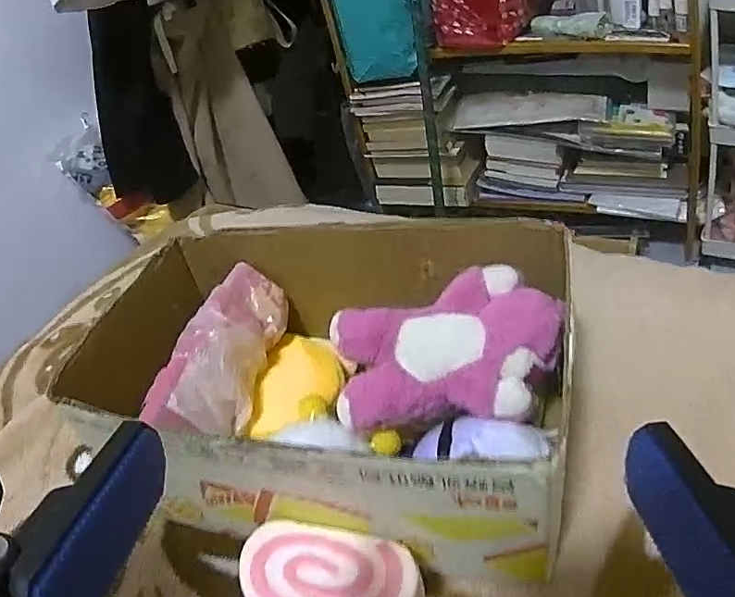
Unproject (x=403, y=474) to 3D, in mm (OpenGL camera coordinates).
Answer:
(12, -62, -195)

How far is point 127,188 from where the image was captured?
114.0cm

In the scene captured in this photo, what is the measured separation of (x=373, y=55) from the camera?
988 millimetres

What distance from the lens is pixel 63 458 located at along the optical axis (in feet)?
1.215

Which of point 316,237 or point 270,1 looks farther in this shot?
point 270,1

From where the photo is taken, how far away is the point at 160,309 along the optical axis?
34.2 centimetres

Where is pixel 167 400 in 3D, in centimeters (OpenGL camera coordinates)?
(-9.9, -5.1, -26.7)

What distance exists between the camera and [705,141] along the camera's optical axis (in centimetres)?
83.4

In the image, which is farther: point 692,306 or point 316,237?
point 692,306

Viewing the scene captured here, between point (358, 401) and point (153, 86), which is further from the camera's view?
point (153, 86)

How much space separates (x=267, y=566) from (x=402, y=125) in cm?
95.5

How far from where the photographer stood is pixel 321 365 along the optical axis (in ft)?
1.104

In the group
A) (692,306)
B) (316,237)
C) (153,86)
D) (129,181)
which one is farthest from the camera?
(129,181)

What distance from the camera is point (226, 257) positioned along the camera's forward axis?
13.79 inches

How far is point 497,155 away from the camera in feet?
3.499

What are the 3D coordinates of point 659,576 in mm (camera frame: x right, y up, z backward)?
(136, -135, -224)

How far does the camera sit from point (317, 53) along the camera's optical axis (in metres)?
1.159

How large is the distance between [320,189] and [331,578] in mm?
1140

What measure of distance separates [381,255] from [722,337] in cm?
23.0

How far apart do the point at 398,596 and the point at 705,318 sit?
27.5cm

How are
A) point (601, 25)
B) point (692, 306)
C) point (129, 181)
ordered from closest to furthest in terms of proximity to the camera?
1. point (692, 306)
2. point (601, 25)
3. point (129, 181)

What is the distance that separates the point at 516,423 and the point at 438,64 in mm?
908

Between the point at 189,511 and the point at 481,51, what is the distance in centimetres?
90.4
